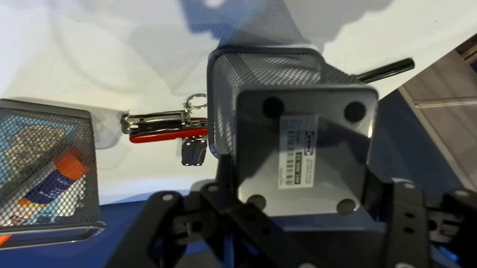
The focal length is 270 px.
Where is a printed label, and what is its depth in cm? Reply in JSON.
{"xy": [299, 125], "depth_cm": 12.7}
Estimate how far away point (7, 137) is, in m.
0.223
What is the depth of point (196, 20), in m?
0.185
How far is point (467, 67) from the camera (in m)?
0.939
